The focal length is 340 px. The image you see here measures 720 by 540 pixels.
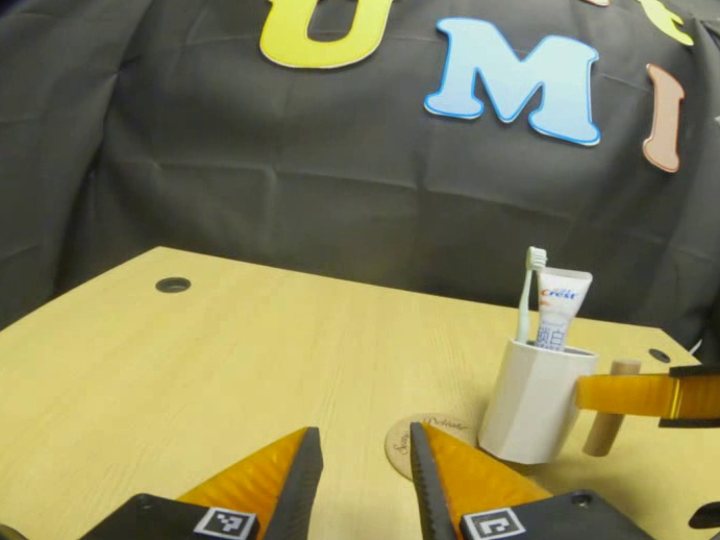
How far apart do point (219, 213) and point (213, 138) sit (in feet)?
0.729

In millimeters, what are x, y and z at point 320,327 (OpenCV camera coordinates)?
(-59, 97, 483)

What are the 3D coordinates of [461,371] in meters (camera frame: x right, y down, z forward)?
(0.135, 0.154, 0.412)

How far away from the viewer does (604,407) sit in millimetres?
189

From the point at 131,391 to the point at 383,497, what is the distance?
0.281 m

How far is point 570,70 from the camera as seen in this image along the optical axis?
0.550 metres

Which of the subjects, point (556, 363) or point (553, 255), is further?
point (553, 255)

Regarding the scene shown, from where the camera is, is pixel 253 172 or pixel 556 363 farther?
pixel 253 172

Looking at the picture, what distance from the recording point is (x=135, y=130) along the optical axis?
0.712 m

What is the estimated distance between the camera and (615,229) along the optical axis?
0.611 metres

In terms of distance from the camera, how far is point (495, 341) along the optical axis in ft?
1.661

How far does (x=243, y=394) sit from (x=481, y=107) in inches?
30.46

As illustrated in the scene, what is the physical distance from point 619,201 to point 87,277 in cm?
156.6

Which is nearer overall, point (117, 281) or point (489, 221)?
point (117, 281)

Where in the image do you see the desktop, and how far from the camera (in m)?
(203, 365), 0.350 m

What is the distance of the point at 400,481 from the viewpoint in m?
0.234

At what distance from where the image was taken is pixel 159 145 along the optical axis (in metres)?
0.726

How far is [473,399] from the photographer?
357 mm
